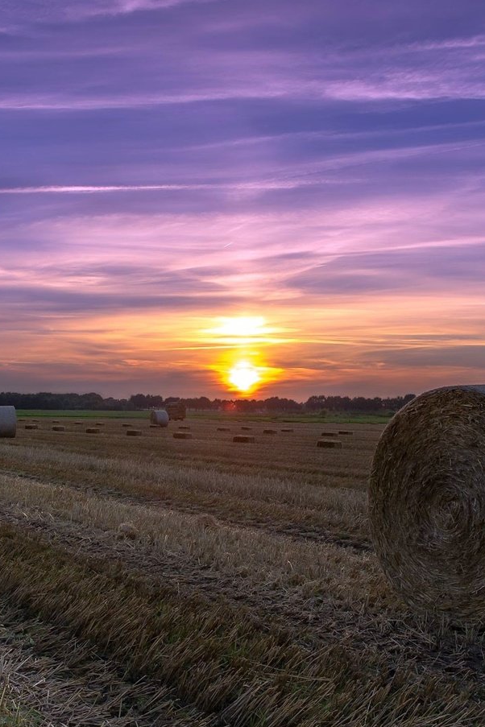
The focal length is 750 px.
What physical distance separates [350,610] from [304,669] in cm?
165

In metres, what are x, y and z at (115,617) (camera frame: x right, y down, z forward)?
(-0.92, 1.85, 5.41)

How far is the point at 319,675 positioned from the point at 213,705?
0.77 metres

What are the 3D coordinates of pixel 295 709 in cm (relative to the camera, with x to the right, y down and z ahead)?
(29, 193, 413)

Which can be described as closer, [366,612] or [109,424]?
[366,612]

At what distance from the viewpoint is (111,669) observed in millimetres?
4729

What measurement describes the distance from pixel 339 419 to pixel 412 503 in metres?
54.8

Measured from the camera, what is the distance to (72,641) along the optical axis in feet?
16.8

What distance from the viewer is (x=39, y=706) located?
13.5ft

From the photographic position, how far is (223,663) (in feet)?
15.5

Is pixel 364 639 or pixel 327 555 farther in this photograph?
pixel 327 555

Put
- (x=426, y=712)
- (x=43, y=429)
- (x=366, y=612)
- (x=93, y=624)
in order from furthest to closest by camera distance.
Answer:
1. (x=43, y=429)
2. (x=366, y=612)
3. (x=93, y=624)
4. (x=426, y=712)

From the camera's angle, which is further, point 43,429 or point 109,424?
point 109,424

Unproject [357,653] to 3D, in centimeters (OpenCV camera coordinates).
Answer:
(81, 206, 528)

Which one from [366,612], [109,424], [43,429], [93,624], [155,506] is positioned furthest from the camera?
[109,424]

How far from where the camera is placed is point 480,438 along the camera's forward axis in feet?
22.9

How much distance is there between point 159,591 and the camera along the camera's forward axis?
20.9ft

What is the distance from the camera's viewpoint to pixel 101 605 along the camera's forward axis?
562 centimetres

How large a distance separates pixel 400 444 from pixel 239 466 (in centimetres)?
1067

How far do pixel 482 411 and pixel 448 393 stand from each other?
17.0 inches

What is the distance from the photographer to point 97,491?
44.5 feet

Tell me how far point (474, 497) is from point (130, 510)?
540cm

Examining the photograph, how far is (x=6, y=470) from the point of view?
16606 millimetres
